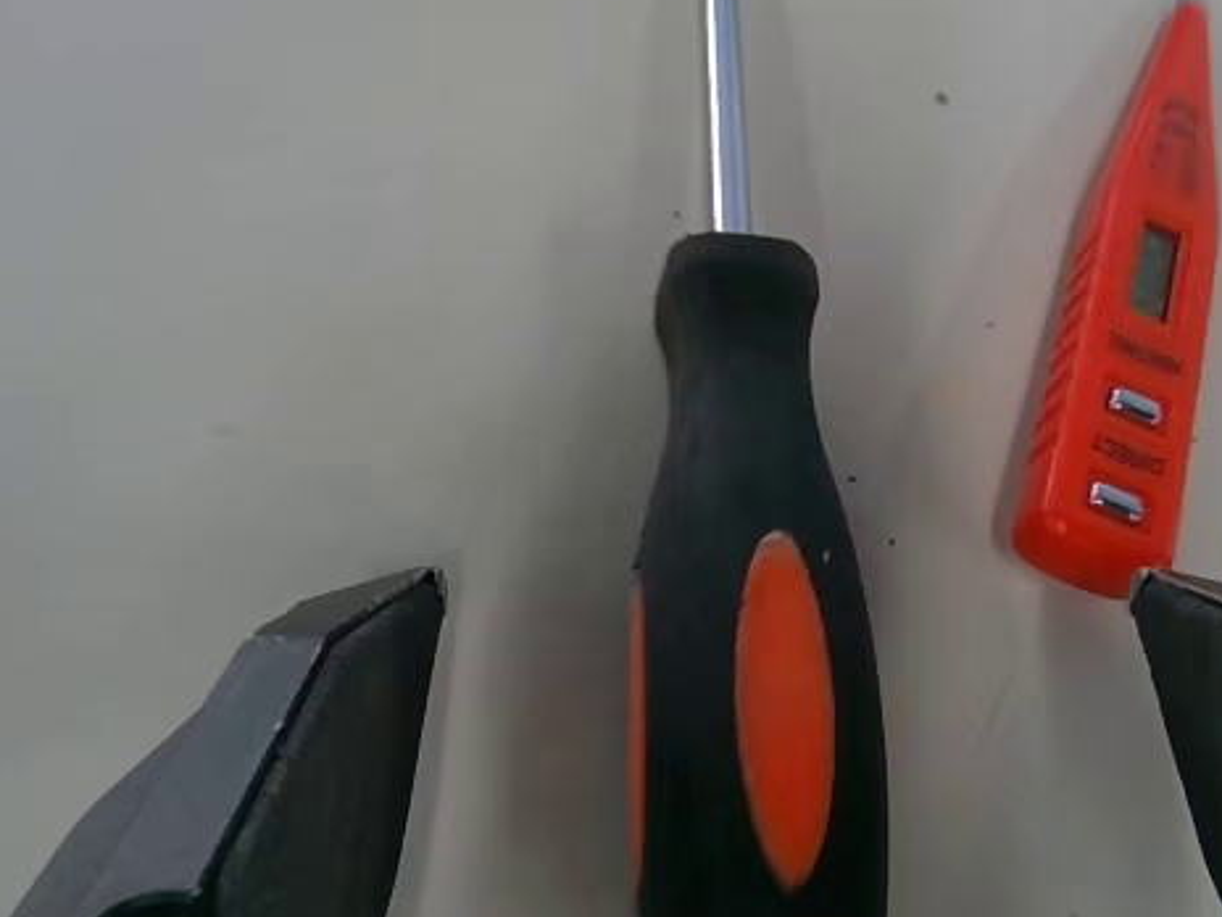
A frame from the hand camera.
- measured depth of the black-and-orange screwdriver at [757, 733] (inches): 3
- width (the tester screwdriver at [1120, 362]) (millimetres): 17
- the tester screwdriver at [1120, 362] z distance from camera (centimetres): 12
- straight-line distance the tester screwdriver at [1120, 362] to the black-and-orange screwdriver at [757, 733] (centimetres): 6
